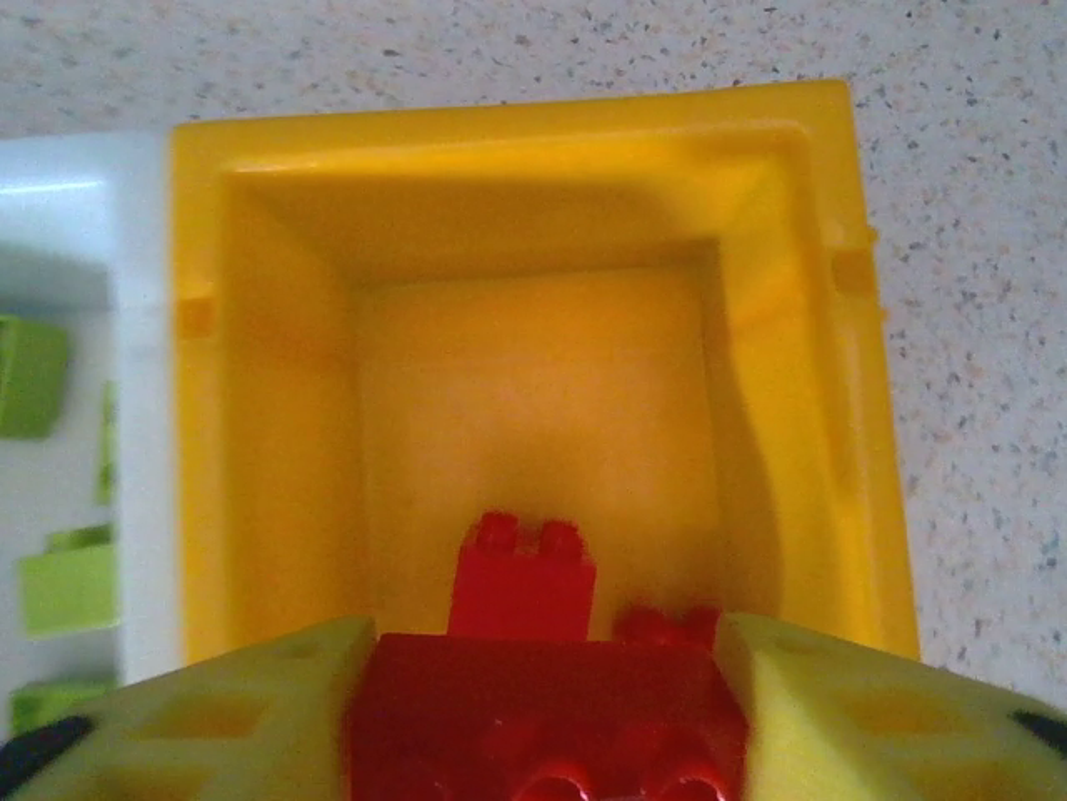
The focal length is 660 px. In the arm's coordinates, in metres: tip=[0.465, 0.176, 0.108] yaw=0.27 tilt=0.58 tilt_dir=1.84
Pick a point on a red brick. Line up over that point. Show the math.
Red brick: pixel (542, 718)
Spot straight below the gripper: (545, 649)
Gap right in the picture ≈ 0.000 m
Gap up in the picture ≈ -0.003 m
Picture right, in the arm's axes = (cos(yaw), sin(yaw)) = (cos(0.27), sin(0.27)) = (0.964, 0.267)
Picture up, in the arm's axes = (-sin(yaw), cos(yaw)) = (-0.267, 0.964)
Move = gap right × picture right + gap up × picture up = 0.000 × (0.964, 0.267) + (-0.003) × (-0.267, 0.964) = (0.001, -0.003) m
Goal = tip + move = (0.465, 0.176) + (0.001, -0.003) = (0.466, 0.173) m
Length of the move = √(0.001² + (-0.003)²) = 0.003 m
Lined up before the move (within 0.02 m)? 0.003 < 0.02, so yes
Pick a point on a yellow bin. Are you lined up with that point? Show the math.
Yellow bin: pixel (801, 334)
Spot straight below the gripper: (545, 649)
Gap right in the picture ≈ 0.047 m
Gap up in the picture ≈ 0.050 m
Picture right, in the arm's axes = (cos(yaw), sin(yaw)) = (cos(0.27), sin(0.27)) = (0.964, 0.267)
Picture up, in the arm's axes = (-sin(yaw), cos(yaw)) = (-0.267, 0.964)
Move = gap right × picture right + gap up × picture up = 0.047 × (0.964, 0.267) + 0.050 × (-0.267, 0.964) = (0.032, 0.061) m
Goal = tip + move = (0.465, 0.176) + (0.032, 0.061) = (0.497, 0.237) m
Length of the move = √(0.032² + 0.061²) = 0.069 m
Lined up (within 0.02 m)? 0.069 ≥ 0.02, so no
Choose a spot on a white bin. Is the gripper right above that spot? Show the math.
White bin: pixel (67, 201)
Spot straight below the gripper: (545, 649)
Gap right in the picture ≈ -0.087 m
Gap up in the picture ≈ 0.075 m
Picture right, in the arm's axes = (cos(yaw), sin(yaw)) = (cos(0.27), sin(0.27)) = (0.964, 0.267)
Picture up, in the arm's axes = (-sin(yaw), cos(yaw)) = (-0.267, 0.964)
Move = gap right × picture right + gap up × picture up = -0.087 × (0.964, 0.267) + 0.075 × (-0.267, 0.964) = (-0.104, 0.049) m
Goal = tip + move = (0.465, 0.176) + (-0.104, 0.049) = (0.361, 0.225) m
Length of the move = √((-0.104)² + 0.049²) = 0.115 m
Lined up (within 0.02 m)? 0.115 ≥ 0.02, so no
